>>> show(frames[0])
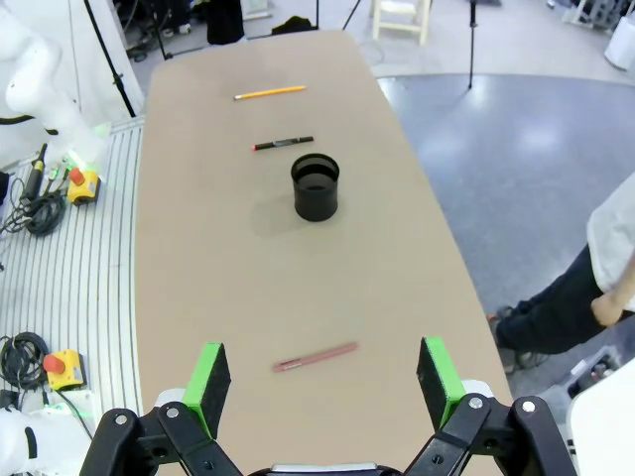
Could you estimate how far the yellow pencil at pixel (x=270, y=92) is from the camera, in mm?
831 mm.
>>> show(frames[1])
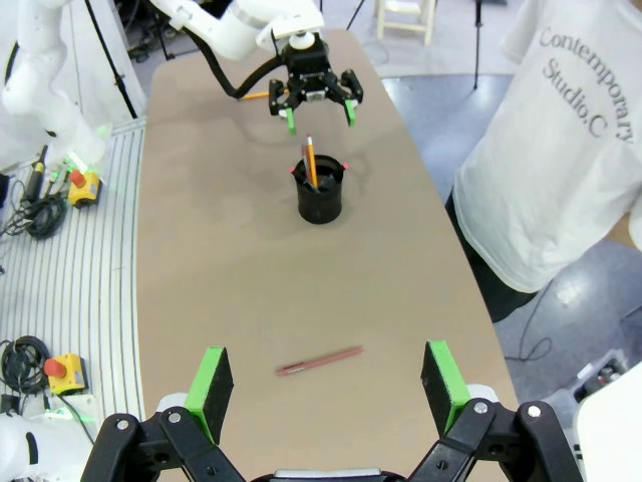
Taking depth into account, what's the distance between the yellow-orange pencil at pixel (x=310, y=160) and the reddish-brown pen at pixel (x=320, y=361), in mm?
328 mm.
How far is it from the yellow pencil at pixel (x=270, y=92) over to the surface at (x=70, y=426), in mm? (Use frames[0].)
899 mm.
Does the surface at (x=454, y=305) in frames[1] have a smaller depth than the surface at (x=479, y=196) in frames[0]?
Yes.
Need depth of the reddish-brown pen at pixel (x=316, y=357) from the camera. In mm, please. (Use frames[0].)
549 mm.
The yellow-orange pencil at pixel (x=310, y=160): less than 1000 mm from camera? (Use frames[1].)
Yes.
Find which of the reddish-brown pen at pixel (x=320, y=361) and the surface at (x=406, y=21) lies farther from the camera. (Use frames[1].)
The surface at (x=406, y=21).
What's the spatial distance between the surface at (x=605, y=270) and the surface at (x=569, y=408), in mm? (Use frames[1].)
915 mm.
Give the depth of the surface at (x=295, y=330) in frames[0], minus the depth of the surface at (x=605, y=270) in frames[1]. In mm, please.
-1046 mm.
